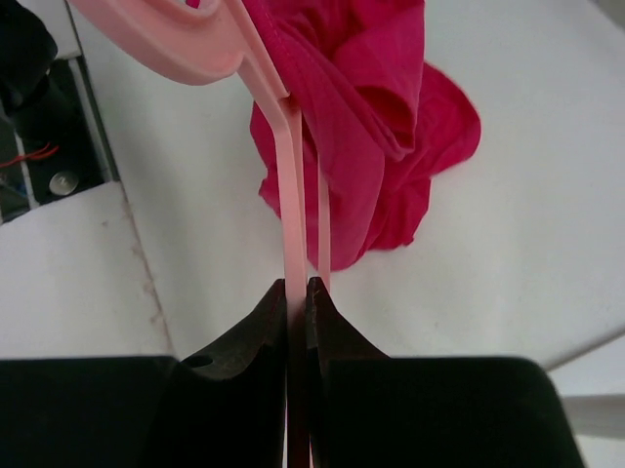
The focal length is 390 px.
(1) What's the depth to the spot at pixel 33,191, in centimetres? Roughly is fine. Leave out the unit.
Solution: 41
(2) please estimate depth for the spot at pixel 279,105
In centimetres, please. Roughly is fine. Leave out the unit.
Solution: 14
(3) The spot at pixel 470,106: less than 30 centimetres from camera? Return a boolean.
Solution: false
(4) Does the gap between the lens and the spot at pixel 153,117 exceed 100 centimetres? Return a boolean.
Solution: false
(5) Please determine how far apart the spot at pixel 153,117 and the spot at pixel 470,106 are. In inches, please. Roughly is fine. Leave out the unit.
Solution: 15
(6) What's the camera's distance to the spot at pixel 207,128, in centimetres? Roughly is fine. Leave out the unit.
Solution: 45
